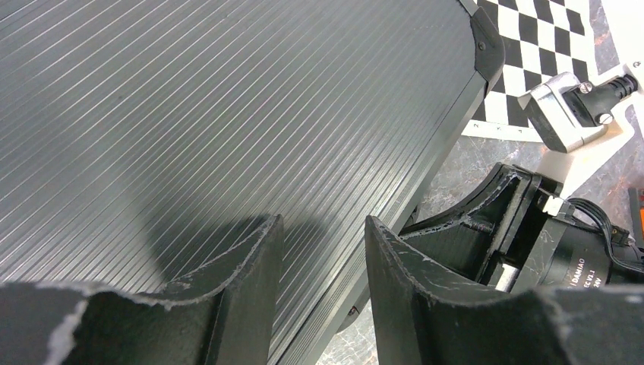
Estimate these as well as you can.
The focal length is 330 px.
1. The spot at pixel (x=297, y=330) is how far from the camera? Tell me briefly.
Its depth is about 15.0 centimeters.
2. which one closer to camera, the spot at pixel (x=263, y=121) or the spot at pixel (x=559, y=271)? Tell me briefly.
The spot at pixel (x=263, y=121), it seems.
3. From the spot at pixel (x=106, y=71), how far is the spot at pixel (x=133, y=109)? Tell me briefly.
Roughly 1.7 centimeters.
4. Is the spot at pixel (x=106, y=71) in excess of 7 centimeters from the lens?
yes
5. Camera-to-spot at pixel (x=287, y=274) range? Tell me briefly.
Approximately 15.1 centimeters.
6. Where along the depth axis is the spot at pixel (x=133, y=109), counting from the camera? Tell me briefly.
It's about 13.0 centimeters away.
